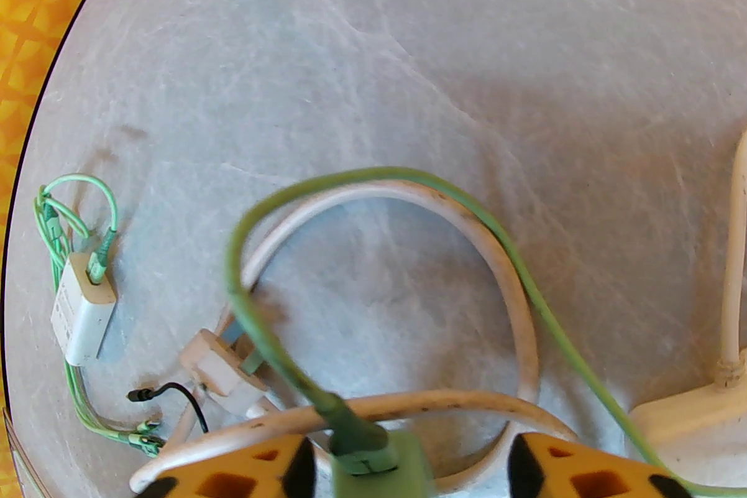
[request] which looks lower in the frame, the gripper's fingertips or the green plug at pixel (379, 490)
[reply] the green plug at pixel (379, 490)
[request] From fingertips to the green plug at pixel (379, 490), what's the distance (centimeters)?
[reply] 1.9 cm
